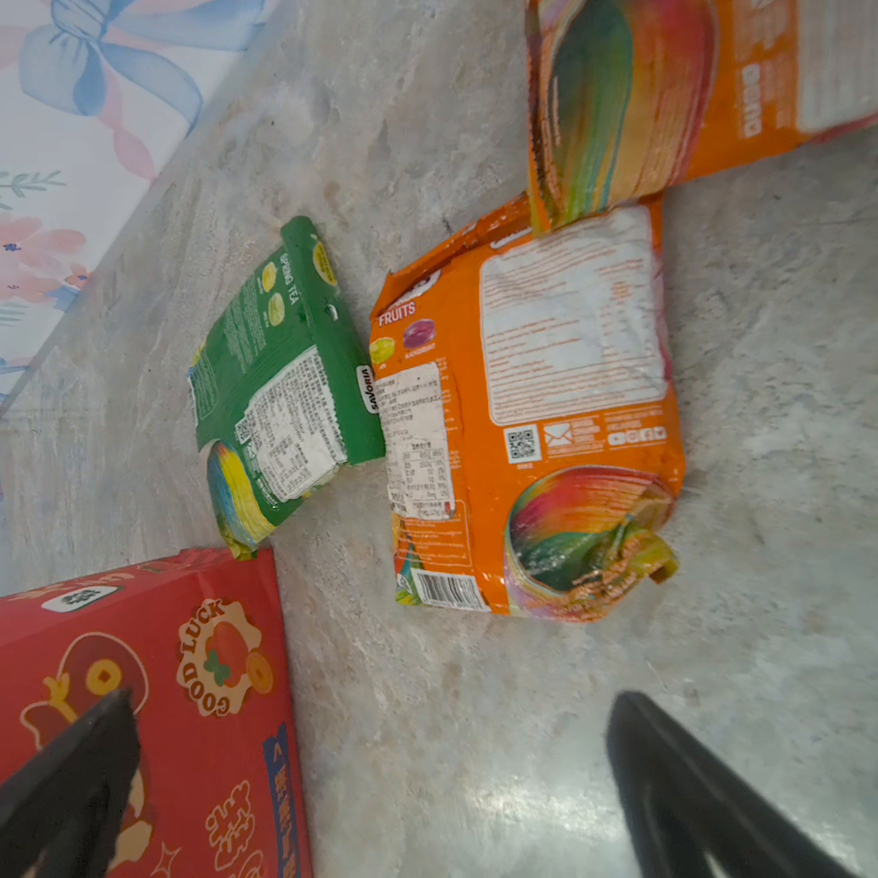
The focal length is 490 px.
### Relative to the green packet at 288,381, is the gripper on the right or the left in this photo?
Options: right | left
right

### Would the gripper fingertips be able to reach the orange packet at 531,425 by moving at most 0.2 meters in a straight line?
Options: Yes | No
Yes

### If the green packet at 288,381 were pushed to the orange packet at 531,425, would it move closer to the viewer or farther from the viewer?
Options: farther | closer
closer

